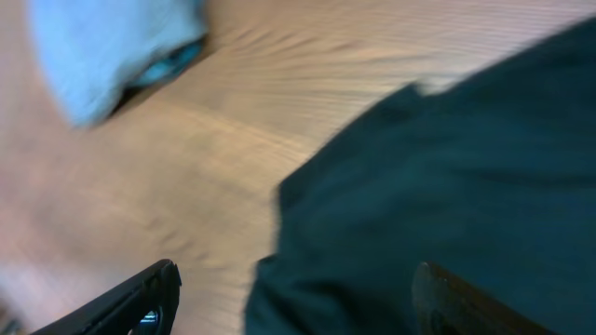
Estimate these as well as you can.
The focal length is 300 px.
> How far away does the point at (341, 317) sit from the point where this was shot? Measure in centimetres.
Roughly 28.9 centimetres from the viewpoint.
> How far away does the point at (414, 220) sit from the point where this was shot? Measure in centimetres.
Roughly 27.5 centimetres from the viewpoint.
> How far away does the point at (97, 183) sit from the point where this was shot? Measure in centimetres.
Roughly 47.1 centimetres from the viewpoint.
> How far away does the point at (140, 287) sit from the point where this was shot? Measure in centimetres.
Roughly 7.3 centimetres from the viewpoint.
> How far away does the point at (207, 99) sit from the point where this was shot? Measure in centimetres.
Roughly 40.0 centimetres from the viewpoint.
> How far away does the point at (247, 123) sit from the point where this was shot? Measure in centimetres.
Roughly 36.8 centimetres from the viewpoint.
